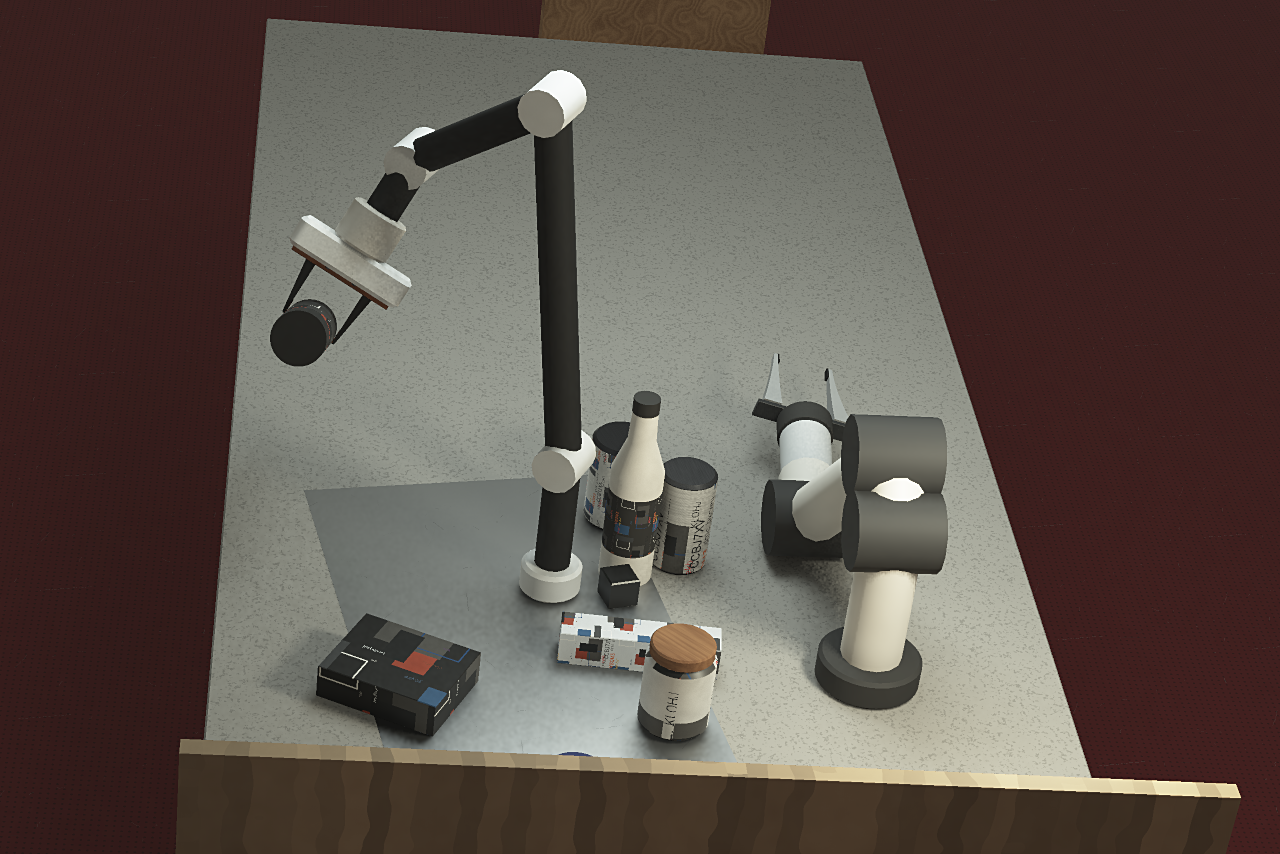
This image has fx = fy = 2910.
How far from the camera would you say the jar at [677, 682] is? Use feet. 9.8 ft
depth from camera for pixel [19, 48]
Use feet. 20.0 ft
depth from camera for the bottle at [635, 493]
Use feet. 10.5 ft
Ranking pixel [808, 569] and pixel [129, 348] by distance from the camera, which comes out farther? pixel [129, 348]
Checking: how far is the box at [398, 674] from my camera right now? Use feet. 9.9 ft
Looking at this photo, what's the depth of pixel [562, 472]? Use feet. 10.2 ft
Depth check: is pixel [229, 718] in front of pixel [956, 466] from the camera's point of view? yes
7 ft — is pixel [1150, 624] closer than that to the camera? no
